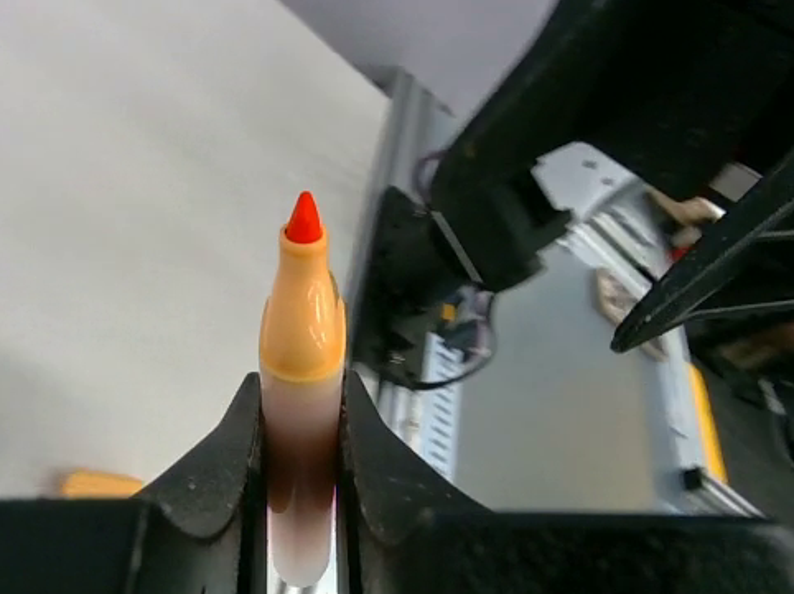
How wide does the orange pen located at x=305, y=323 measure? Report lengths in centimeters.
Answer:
1.3 cm or so.
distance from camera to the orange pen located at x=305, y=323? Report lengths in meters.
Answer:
Close to 0.099 m.
